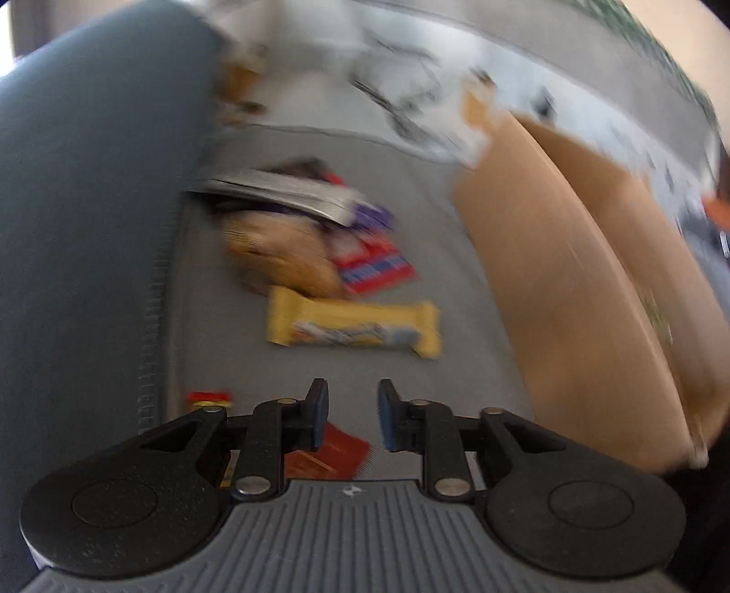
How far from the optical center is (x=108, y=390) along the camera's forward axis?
0.109 m

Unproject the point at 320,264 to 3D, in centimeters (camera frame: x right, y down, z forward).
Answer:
(-2.4, -2.9, 23.8)

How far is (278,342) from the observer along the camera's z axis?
222 mm

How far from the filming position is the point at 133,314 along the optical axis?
0.485 feet

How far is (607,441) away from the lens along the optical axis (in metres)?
0.190

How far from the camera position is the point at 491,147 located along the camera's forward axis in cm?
30.4

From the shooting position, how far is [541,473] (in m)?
0.056

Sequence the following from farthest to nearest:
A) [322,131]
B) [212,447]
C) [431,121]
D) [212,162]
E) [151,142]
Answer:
[431,121] > [322,131] > [212,162] > [151,142] > [212,447]

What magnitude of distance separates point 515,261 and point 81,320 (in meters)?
0.322

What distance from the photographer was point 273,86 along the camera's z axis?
408 millimetres

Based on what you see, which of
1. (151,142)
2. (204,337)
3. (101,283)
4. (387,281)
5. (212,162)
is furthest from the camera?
(212,162)

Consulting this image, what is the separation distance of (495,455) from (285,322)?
17.2 cm

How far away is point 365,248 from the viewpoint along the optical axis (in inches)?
11.04

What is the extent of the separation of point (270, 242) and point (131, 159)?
0.106 meters

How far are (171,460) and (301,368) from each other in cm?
15.8

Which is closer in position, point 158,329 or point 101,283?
point 101,283

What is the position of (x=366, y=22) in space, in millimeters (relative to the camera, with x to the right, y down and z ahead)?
(19, -433, 384)

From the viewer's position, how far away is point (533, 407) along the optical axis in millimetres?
265

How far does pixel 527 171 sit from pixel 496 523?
29.9cm

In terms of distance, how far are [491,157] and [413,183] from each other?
3.74 inches

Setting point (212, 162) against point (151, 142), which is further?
point (212, 162)

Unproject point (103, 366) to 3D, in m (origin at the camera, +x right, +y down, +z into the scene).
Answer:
(-0.101, 0.024, 0.108)

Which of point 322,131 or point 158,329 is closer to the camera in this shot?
point 158,329
